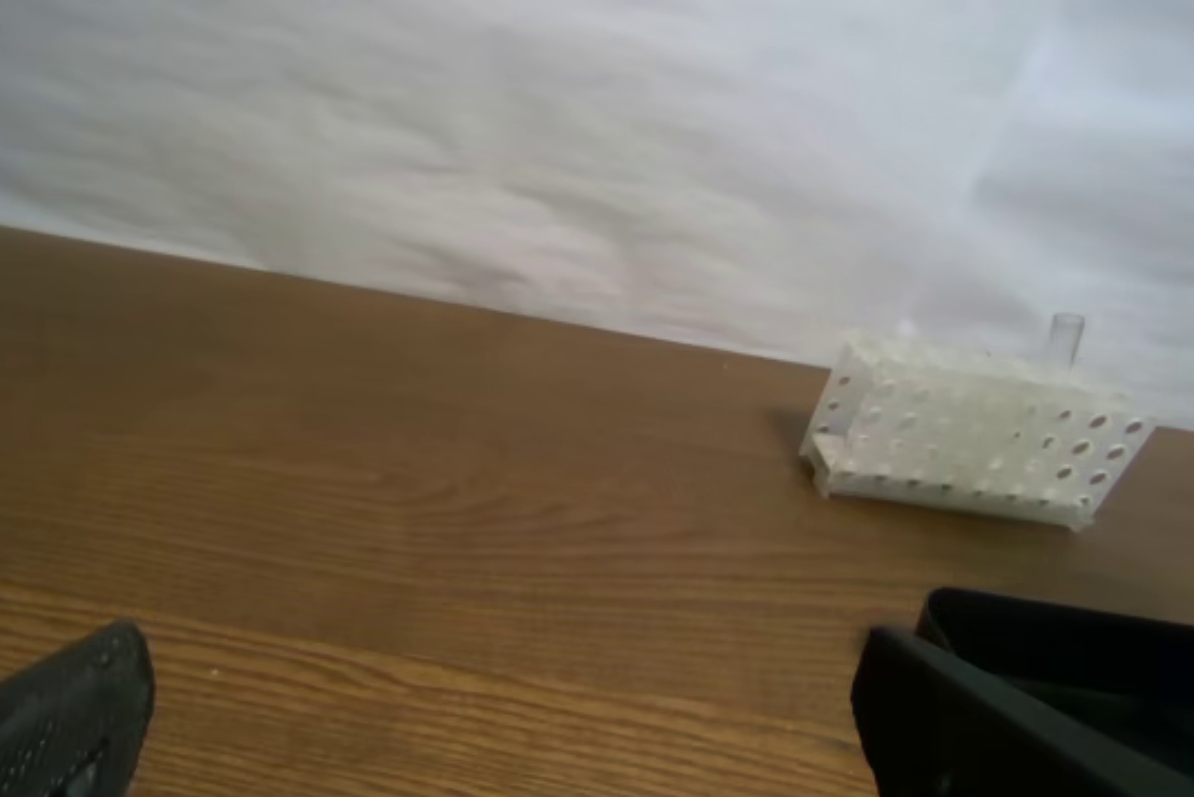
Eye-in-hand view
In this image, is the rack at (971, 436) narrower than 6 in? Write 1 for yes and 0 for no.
1
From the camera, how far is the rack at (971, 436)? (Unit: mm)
I'd say 444 mm.
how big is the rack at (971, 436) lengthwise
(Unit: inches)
It's 7 in long.
